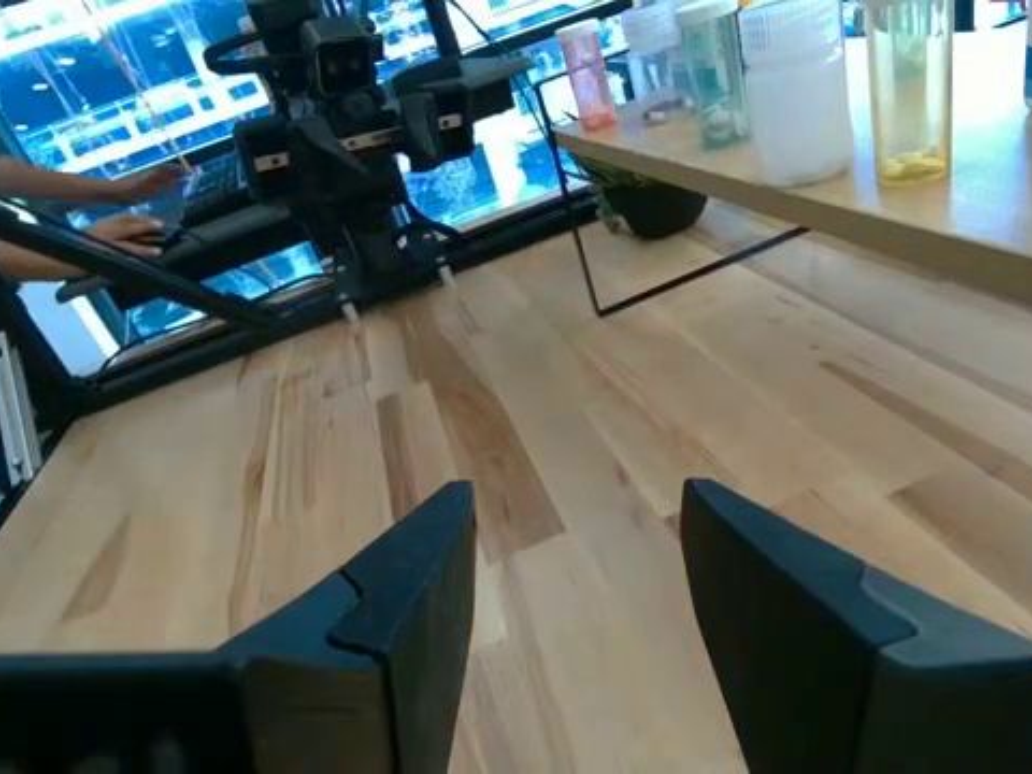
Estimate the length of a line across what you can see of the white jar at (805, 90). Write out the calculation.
True size: about 3.2 cm
Edges: (749, 96), (845, 86)
Size in the image = sqrt((845 - 749)^2 + (96 - 86)^2) = 97 px
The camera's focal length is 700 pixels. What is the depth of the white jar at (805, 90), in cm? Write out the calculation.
Distance = focal length * true size / size in the image = 700 * 3.2 / 97 = 23.1 cm
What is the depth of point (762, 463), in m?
0.360
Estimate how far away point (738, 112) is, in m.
0.320
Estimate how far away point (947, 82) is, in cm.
21.1
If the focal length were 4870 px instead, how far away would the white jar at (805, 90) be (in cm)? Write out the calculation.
Distance = focal length * true size / size in the image = 4870 * 3.2 / 97 = 160.7 cm
